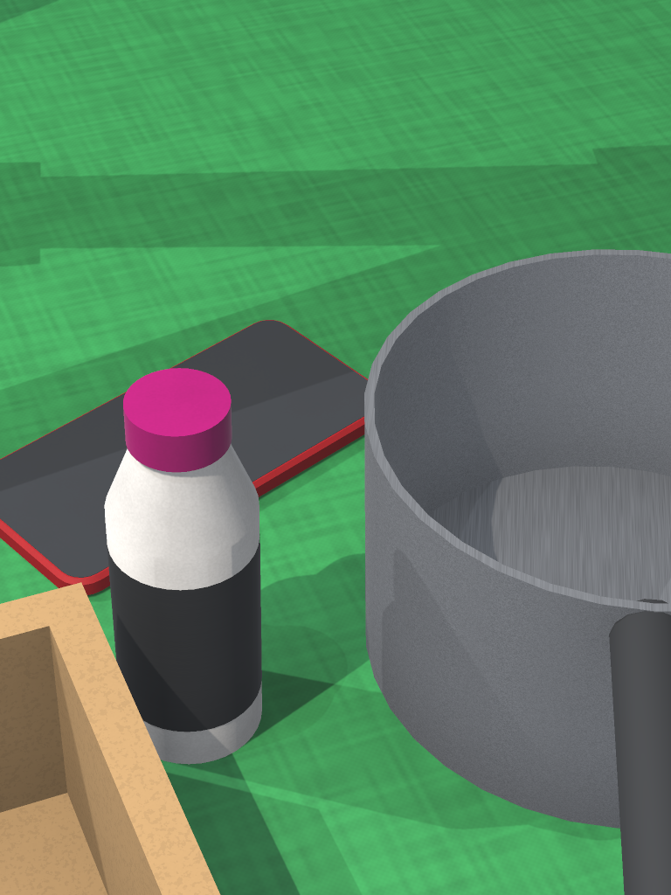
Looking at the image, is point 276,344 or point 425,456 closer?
point 425,456

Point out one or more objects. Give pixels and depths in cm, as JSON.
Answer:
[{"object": "bottle", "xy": [186, 569], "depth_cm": 58.2}]

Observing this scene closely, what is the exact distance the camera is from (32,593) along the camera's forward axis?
69.2 cm

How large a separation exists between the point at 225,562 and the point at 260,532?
13.0 centimetres

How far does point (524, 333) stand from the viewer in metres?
0.696

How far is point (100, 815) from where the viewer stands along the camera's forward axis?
570 mm

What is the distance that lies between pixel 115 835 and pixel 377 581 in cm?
12.5

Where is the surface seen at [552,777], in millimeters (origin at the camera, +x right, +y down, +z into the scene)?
(65, 98, 611)

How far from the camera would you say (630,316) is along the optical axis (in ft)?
2.291

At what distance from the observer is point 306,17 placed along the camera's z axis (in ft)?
3.262

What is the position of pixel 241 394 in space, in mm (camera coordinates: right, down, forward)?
(-35, -20, 761)

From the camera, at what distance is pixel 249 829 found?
61.8 centimetres

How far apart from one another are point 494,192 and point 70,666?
385 millimetres

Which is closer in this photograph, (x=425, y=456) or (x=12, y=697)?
(x=12, y=697)

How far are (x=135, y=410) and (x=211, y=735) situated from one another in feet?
0.386

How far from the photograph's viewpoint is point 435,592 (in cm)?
59.4

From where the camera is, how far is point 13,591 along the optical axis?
0.693 metres

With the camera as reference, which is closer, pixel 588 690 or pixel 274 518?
pixel 588 690
